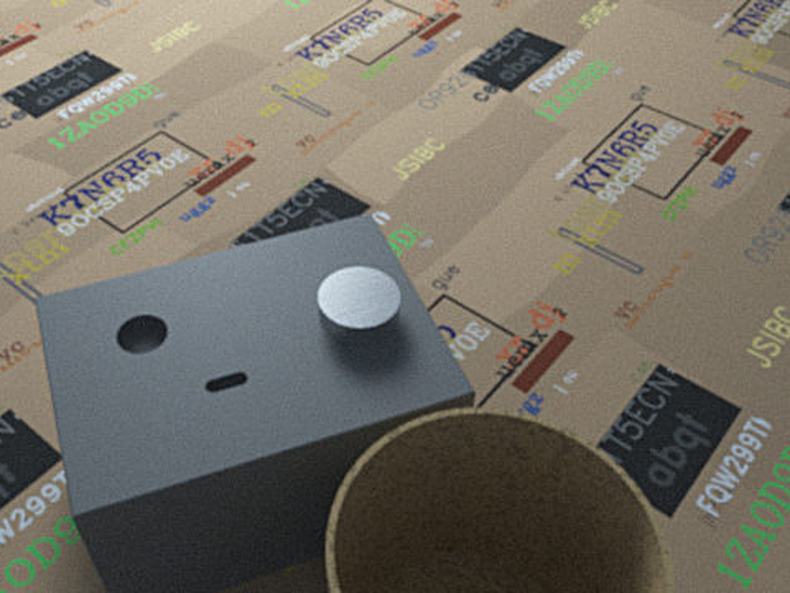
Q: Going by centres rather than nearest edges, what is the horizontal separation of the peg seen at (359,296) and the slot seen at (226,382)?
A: 4 centimetres.
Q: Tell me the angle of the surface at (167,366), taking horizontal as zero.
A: 0°.
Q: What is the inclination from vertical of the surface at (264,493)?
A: 0°.
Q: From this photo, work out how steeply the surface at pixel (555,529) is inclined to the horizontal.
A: 84°.
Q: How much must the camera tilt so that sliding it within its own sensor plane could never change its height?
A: 43°.
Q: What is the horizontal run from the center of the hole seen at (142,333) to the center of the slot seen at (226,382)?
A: 3 centimetres.
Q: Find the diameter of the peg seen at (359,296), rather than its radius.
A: 2 centimetres.
